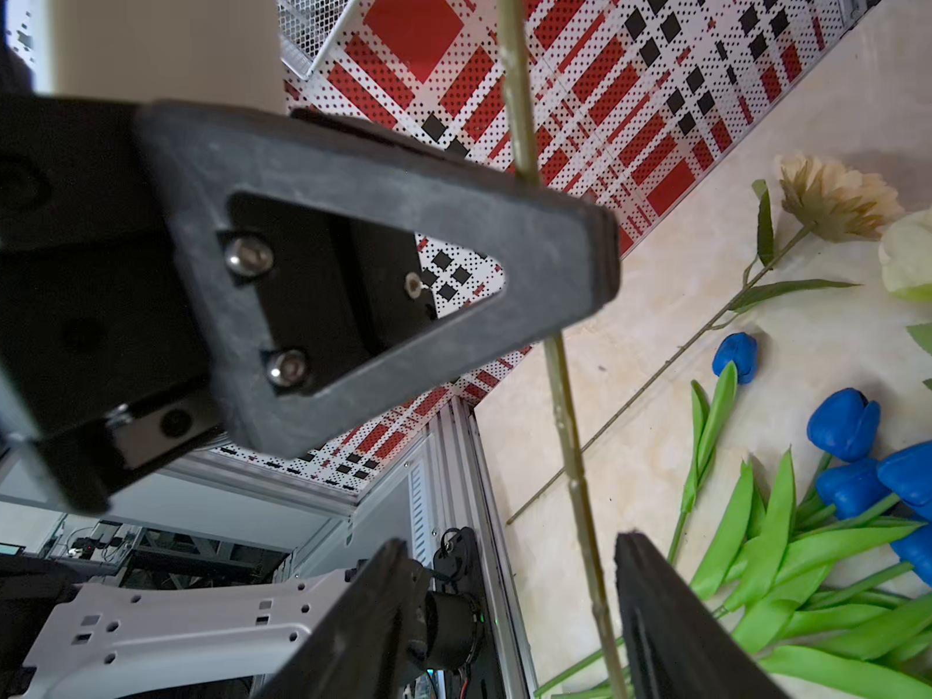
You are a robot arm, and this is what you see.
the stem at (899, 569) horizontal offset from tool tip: Right by 0.222 metres.
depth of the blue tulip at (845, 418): 0.260 metres.
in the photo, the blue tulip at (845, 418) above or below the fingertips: Above.
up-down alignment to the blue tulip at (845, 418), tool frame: Down by 0.070 metres.
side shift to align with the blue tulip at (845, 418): Right by 0.222 metres.
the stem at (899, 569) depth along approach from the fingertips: 0.086 metres.
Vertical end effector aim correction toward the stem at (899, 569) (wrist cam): Down.
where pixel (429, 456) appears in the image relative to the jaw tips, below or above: Above.
